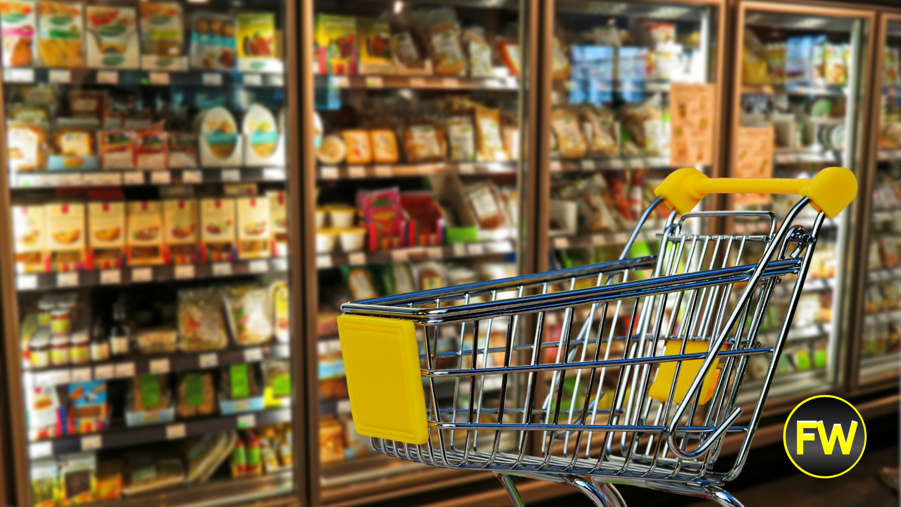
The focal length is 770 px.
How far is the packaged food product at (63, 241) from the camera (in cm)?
234.4
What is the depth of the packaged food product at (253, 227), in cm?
254.9
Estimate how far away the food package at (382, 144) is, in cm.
275.2
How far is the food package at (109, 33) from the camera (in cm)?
232.0
